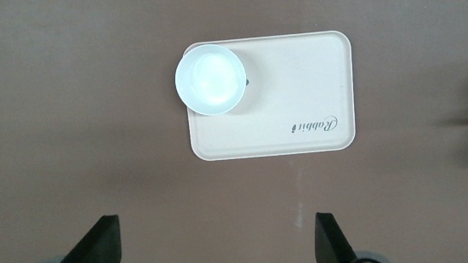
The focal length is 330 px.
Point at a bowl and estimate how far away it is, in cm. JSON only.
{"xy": [209, 75], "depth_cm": 58.8}
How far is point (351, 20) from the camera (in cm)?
59.3
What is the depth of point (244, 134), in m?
0.617
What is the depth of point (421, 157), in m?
0.619
